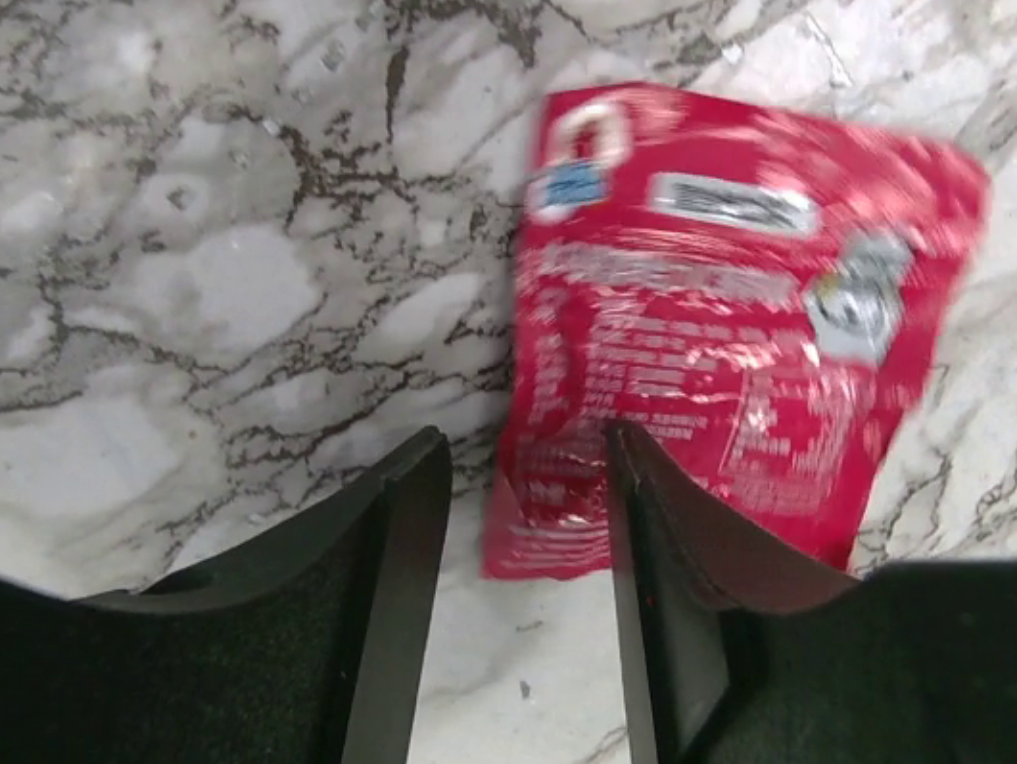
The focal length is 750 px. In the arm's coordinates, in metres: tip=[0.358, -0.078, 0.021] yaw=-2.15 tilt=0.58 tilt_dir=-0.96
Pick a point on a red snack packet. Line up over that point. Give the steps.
Red snack packet: pixel (739, 269)
Spot straight below the gripper: (525, 439)
Offset right in the image ≈ 0.040 m
Offset up in the image ≈ 0.033 m
Image right, in the arm's axes = (cos(yaw), sin(yaw)) = (cos(-2.15), sin(-2.15)) = (-0.547, -0.837)
Image up, in the arm's axes = (-sin(yaw), cos(yaw)) = (0.837, -0.547)
Move = offset right × image right + offset up × image up = 0.040 × (-0.547, -0.837) + 0.033 × (0.837, -0.547) = (0.006, -0.052) m
New position = tip + move = (0.358, -0.078) + (0.006, -0.052) = (0.364, -0.130) m
Length of the move = √(0.006² + (-0.052)²) = 0.052 m
Lined up before the move (within 0.02 m)? 0.052 ≥ 0.02, so no
